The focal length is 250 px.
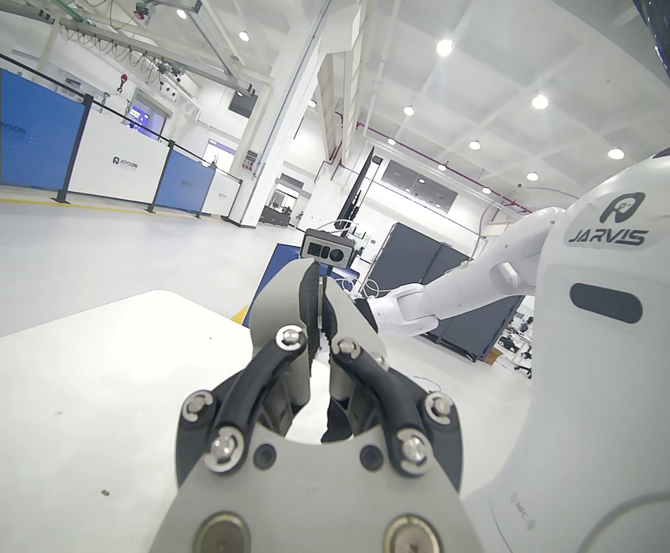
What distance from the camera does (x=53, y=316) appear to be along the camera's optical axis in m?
1.199

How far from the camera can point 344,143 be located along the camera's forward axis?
270.74 inches

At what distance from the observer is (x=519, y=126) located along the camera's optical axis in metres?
4.337

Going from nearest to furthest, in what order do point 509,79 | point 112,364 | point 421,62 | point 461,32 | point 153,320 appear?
1. point 112,364
2. point 153,320
3. point 461,32
4. point 509,79
5. point 421,62

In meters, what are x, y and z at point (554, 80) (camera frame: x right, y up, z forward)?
(3.352, 2.871, 3.195)

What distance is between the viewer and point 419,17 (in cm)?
348.1

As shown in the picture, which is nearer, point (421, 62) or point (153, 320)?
point (153, 320)

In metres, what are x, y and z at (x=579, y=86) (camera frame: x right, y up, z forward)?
(3.617, 2.712, 3.040)

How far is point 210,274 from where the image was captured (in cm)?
271.3

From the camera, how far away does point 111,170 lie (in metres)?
2.998

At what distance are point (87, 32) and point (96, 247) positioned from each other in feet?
16.688

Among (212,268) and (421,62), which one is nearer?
(212,268)

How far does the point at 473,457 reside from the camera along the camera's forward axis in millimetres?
1737

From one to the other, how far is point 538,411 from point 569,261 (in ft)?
0.533

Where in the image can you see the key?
[321, 286]

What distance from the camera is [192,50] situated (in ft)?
14.659

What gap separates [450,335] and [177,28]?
24.254 feet

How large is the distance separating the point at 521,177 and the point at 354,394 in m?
7.652
